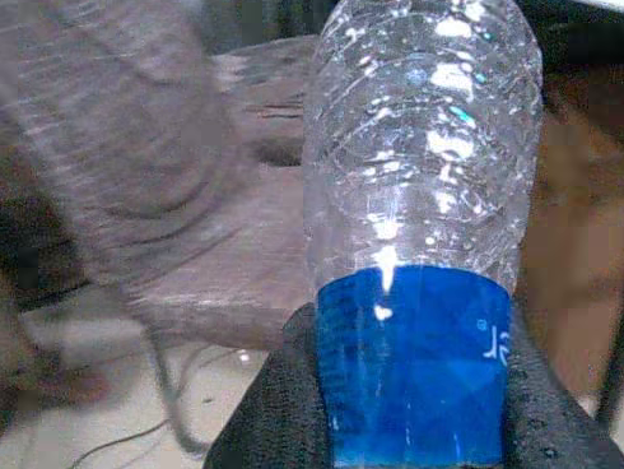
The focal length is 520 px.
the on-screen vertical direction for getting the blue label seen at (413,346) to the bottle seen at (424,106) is up
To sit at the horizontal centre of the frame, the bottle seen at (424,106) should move left.
